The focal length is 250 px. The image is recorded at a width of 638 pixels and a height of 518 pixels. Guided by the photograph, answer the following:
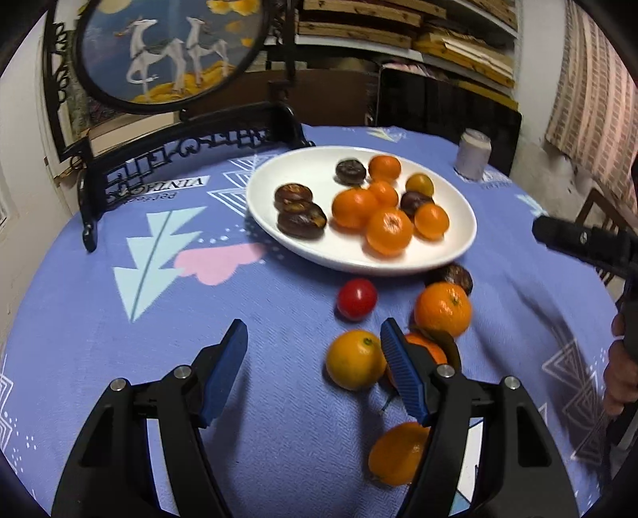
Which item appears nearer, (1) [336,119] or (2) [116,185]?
(2) [116,185]

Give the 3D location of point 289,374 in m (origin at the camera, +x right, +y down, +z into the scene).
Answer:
(-0.017, 0.074, 0.145)

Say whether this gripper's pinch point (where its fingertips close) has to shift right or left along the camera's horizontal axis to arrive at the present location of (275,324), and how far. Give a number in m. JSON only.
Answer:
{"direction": "left", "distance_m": 0.029}

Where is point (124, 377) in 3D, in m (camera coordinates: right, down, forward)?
(-0.142, 0.088, 0.124)

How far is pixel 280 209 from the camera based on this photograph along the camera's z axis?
24.5 centimetres

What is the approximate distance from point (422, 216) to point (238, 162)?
0.306 metres

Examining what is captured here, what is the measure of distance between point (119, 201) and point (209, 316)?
0.280m

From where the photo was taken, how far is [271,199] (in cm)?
26.2

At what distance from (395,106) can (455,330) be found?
3.539 feet

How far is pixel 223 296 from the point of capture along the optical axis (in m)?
0.187

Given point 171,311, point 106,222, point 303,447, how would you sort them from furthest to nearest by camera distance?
point 106,222
point 171,311
point 303,447

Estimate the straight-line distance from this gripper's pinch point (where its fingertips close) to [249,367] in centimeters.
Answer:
5.8

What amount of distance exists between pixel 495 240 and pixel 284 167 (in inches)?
11.58

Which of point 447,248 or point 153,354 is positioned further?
point 447,248

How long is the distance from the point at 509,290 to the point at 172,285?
33.1 centimetres

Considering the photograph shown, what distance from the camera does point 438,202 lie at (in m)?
0.284

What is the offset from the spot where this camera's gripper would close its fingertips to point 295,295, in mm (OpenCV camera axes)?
(-16, -7, 61)

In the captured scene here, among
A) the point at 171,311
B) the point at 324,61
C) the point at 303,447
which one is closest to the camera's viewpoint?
the point at 303,447

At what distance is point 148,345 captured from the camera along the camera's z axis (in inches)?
5.78

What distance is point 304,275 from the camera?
20.6 centimetres

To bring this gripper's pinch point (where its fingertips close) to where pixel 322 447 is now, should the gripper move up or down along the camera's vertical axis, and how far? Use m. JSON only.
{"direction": "down", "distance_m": 0.074}

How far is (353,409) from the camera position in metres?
0.130

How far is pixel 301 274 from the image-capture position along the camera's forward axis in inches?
8.11

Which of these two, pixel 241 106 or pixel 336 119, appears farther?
pixel 336 119

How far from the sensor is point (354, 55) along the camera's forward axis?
0.858 metres

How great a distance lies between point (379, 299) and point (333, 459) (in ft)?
0.411

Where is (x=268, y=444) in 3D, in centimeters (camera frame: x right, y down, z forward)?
(-2.7, 10.7, 11.1)
